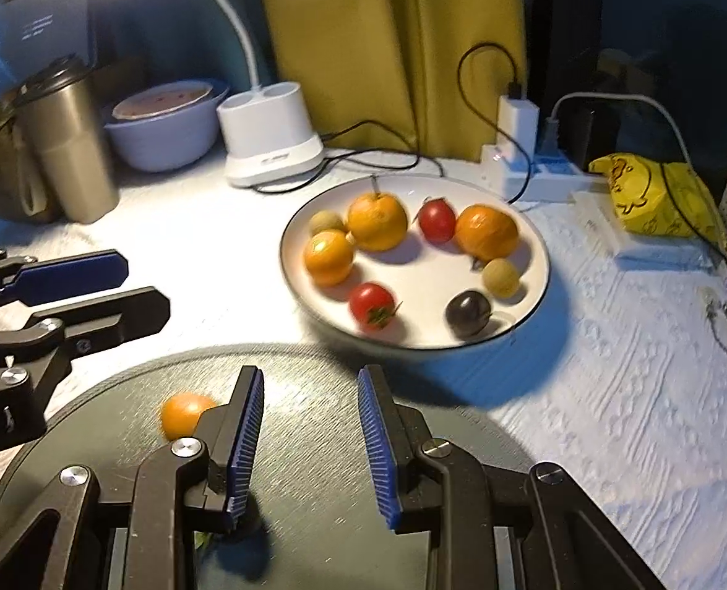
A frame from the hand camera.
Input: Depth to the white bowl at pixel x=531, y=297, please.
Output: 21.2cm.
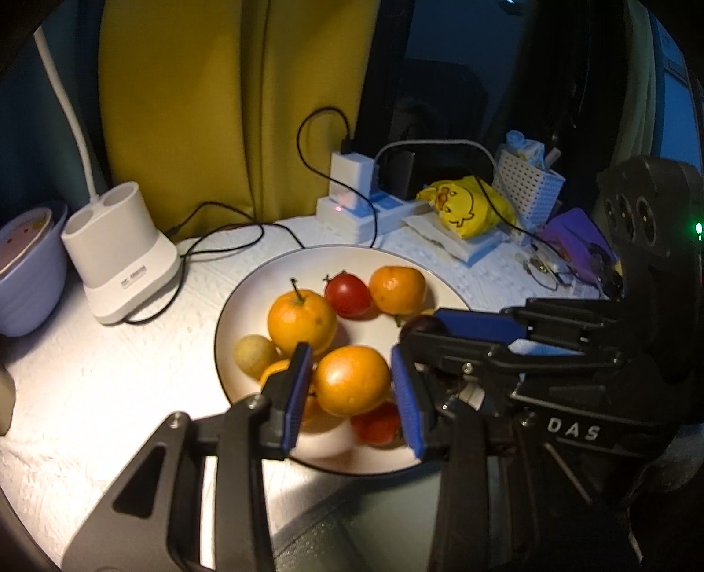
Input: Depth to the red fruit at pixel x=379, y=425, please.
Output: 11.8cm.
